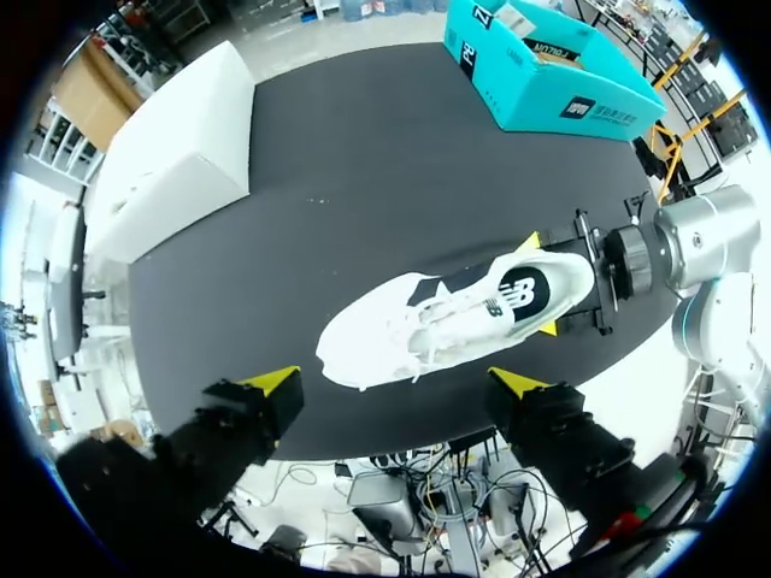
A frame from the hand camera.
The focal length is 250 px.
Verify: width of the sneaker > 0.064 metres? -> yep
